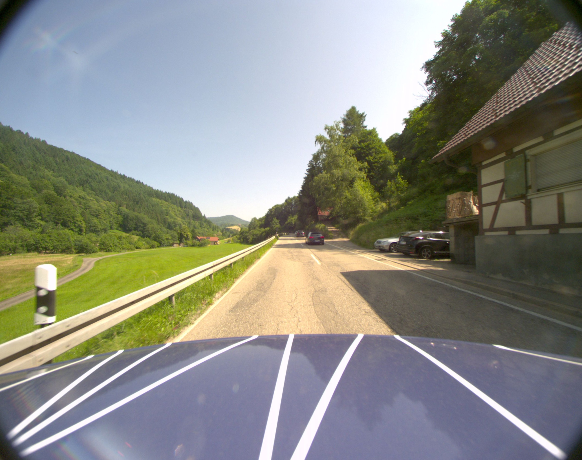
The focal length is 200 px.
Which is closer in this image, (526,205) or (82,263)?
(526,205)

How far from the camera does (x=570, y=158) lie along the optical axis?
435cm

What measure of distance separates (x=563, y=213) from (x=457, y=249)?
581 centimetres

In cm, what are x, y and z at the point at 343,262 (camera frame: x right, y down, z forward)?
(275, 162, 1102)

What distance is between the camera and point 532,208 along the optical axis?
4953 mm

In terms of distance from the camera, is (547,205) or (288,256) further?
(288,256)

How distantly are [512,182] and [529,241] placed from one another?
161 cm

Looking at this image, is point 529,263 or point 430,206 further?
point 430,206

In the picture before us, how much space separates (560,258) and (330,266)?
6.85 meters

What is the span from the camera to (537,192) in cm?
492

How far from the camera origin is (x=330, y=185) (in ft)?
127

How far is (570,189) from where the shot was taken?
14.2ft

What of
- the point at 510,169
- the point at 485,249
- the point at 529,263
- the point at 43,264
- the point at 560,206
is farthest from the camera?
the point at 43,264

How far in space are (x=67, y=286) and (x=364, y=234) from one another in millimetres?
54266

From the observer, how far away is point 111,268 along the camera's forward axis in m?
59.1

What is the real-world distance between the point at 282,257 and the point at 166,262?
6823 cm

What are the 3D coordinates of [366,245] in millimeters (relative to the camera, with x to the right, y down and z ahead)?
(6863, 1191, 18824)

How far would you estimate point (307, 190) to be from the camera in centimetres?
6346

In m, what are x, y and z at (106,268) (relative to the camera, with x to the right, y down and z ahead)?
(-53.42, 10.48, 58.81)

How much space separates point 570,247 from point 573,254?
16 cm

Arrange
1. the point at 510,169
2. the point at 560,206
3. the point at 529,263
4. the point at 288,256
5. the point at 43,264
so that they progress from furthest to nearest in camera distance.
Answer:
the point at 43,264 > the point at 288,256 > the point at 510,169 > the point at 529,263 > the point at 560,206

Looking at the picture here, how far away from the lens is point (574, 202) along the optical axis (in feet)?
13.8

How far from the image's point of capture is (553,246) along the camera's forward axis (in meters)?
4.48
